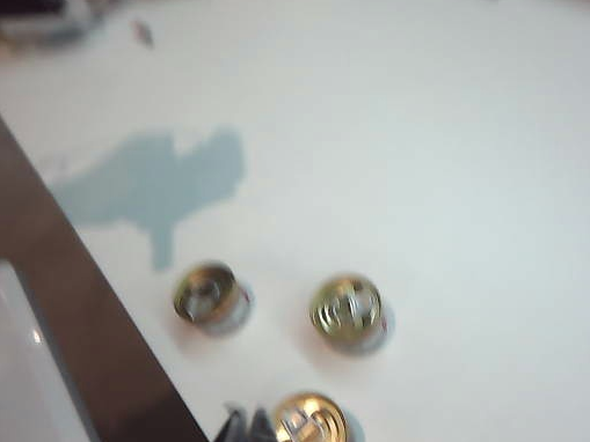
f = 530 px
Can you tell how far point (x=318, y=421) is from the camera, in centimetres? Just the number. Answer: 34.3
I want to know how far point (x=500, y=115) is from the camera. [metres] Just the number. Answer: 0.498
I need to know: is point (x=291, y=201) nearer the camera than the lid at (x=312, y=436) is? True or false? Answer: False.
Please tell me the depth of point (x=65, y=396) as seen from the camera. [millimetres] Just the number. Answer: 449
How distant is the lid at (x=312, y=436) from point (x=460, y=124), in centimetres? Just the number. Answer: 32.0
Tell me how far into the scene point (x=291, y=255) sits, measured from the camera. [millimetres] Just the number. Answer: 465
